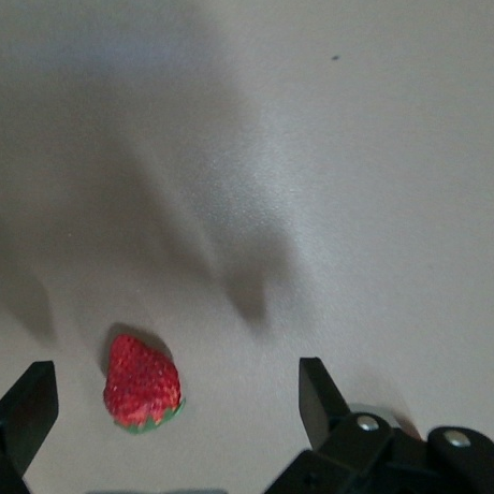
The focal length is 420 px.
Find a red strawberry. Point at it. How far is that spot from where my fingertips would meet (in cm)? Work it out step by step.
Where the fingertips would meet: at (179, 389), depth ≈ 16.4 cm
Red strawberry: at (143, 397), depth ≈ 15.7 cm
Ahead = object depth - fingertip depth = 15.7 - 16.4 = -0.7 cm
Right of the fingertips ≈ -1.3 cm
Down from the fingertips ≈ 0.1 cm
Straight-line distance = √(ahead² + right² + down²) = √((-0.7)² + (-1.3)² + 0.1²) = 1.5 cm
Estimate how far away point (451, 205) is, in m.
0.167
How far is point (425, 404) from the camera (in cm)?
18.4
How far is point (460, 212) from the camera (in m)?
0.168
